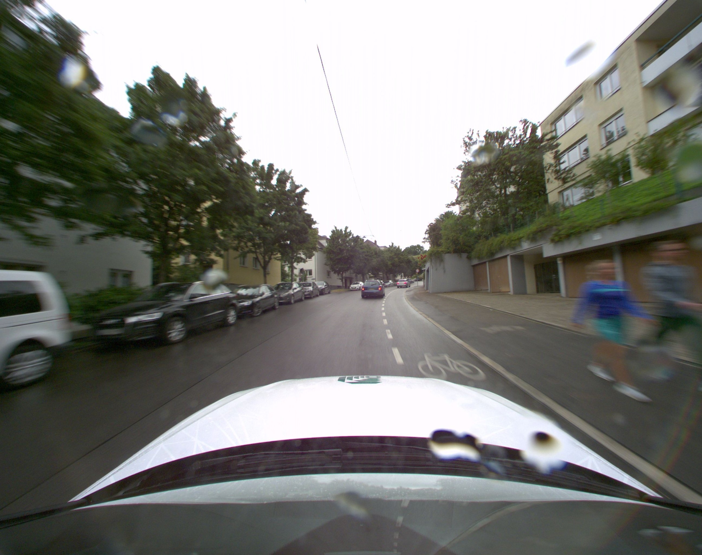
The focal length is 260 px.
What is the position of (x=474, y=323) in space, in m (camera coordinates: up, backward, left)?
(-1.42, -7.88, -3.56)

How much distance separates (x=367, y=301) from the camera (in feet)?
57.3

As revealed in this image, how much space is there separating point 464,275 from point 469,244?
2731mm

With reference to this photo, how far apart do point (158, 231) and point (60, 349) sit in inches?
261

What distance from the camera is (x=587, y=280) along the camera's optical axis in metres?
3.64

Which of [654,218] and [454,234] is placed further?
[454,234]

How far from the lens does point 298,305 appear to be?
642 inches

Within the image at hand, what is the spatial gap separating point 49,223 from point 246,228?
827 centimetres

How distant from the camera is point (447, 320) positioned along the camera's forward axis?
28.3 ft

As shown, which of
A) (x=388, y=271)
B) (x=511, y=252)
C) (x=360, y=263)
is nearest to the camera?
(x=511, y=252)

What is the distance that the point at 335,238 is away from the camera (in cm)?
4318

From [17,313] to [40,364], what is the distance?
0.90 m

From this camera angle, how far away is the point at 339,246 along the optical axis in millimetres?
41454

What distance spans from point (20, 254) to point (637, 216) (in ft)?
68.3

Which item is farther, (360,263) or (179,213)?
(360,263)

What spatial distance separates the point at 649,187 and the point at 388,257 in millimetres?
57373

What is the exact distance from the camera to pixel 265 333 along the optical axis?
23.9ft

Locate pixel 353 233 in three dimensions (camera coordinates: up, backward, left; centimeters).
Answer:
(696, -4383, 33)

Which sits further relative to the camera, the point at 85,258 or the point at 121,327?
the point at 85,258

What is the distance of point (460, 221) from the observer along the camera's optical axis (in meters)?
24.9

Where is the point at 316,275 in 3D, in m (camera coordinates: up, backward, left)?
(0.08, -43.77, 6.61)

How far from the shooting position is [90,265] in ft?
35.9

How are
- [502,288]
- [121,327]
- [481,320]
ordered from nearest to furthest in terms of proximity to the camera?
[121,327] → [481,320] → [502,288]
